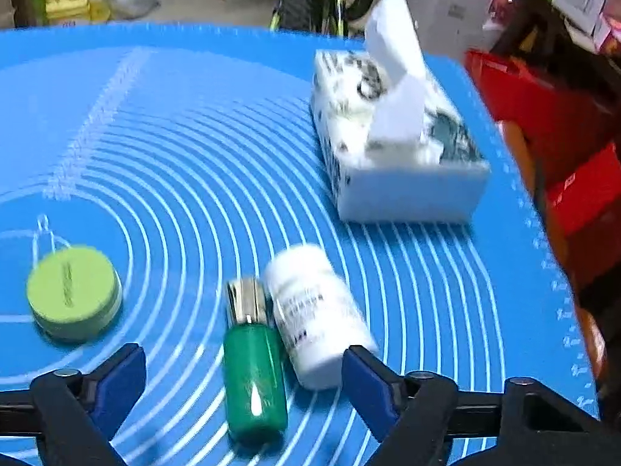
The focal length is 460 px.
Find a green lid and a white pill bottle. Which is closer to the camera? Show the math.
Green lid: at (74, 287), depth ≈ 21.7 cm
White pill bottle: at (318, 317), depth ≈ 19.2 cm
Compare the depths: 19.2 < 21.7
Closer to the camera: white pill bottle
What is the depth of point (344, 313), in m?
0.193
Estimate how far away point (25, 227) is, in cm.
26.6
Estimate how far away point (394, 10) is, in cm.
25.6
